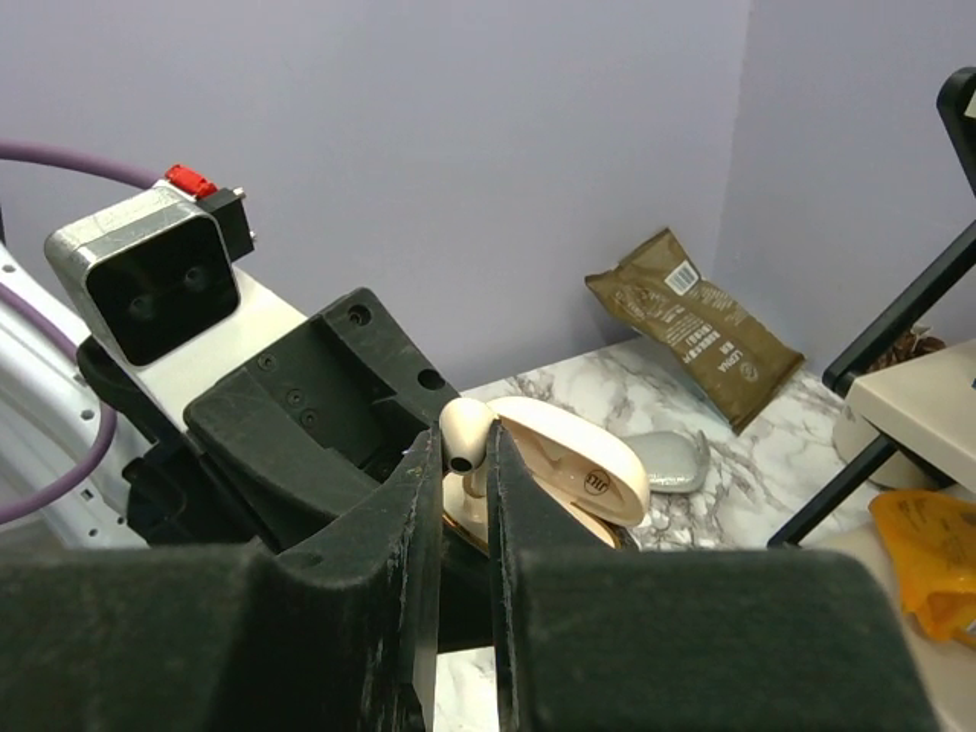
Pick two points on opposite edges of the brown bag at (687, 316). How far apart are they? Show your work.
Physical span ≈ 27.2 cm
Opposite edges: (626, 258), (772, 396)
Apparent span = √((772 - 626)² + (396 - 258)²) = 201 px
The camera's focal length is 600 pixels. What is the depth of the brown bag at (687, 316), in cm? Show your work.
Distance = focal length · physical span / apparent span = 600 · 27.2 / 201 = 81.2 cm
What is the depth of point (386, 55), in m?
0.606
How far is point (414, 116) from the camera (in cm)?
64.7
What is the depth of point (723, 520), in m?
0.620
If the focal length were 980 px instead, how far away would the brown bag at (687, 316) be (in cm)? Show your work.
Distance = focal length · physical span / apparent span = 980 · 27.2 / 201 = 132.6 cm
